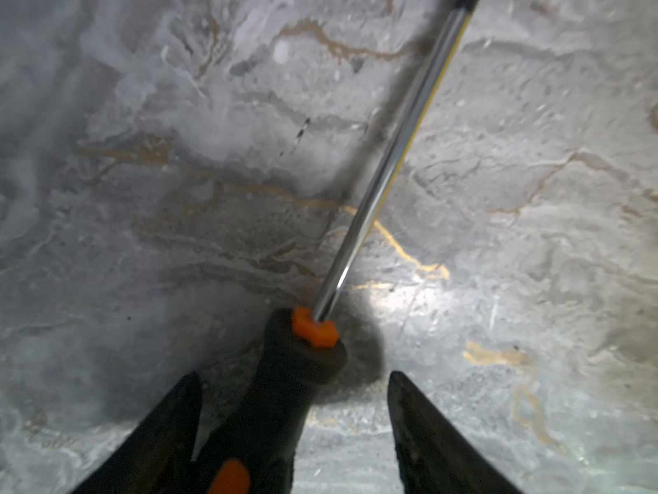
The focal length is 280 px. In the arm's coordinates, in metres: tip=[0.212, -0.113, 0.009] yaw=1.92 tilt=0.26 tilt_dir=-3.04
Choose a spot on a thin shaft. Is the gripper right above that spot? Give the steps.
Thin shaft: pixel (457, 19)
Where the gripper would land: (296, 395)
Gap right in the image ≈ 0.043 m
Gap up in the image ≈ 0.106 m
Image right, in the arm's axes = (cos(yaw), sin(yaw)) = (cos(1.92), sin(1.92)) = (-0.342, 0.940)
Image up, in the arm's axes = (-sin(yaw), cos(yaw)) = (-0.940, -0.342)
Move = gap right × image right + gap up × image up = 0.043 × (-0.342, 0.940) + 0.106 × (-0.940, -0.342) = (-0.114, 0.004) m
New position = tip + move = (0.212, -0.113) + (-0.114, 0.004) = (0.098, -0.109) m
Distance to move = √((-0.114)² + 0.004²) = 0.114 m
Lined up (within 0.02 m)? 0.114 ≥ 0.02, so no
